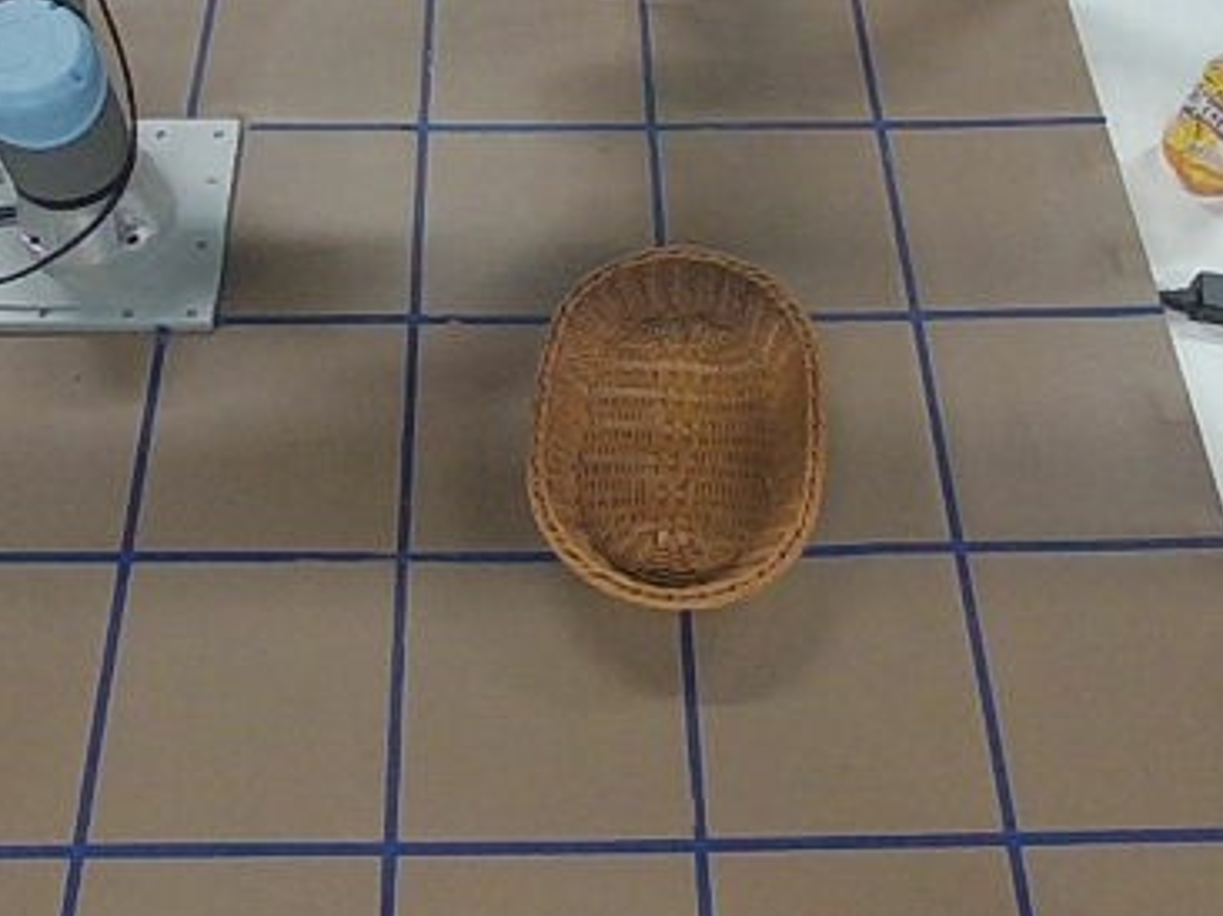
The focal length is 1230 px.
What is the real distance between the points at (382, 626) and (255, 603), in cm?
11.1
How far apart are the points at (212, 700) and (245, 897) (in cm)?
15.5
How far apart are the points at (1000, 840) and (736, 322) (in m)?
0.485
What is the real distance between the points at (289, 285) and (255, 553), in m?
0.277
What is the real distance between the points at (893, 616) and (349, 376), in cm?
52.8
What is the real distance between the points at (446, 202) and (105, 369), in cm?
36.9
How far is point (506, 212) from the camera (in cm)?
124.6
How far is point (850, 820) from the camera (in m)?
0.952
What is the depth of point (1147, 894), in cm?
92.5
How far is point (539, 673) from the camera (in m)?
1.011
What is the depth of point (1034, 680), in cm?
100.4
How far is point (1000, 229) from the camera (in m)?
1.228
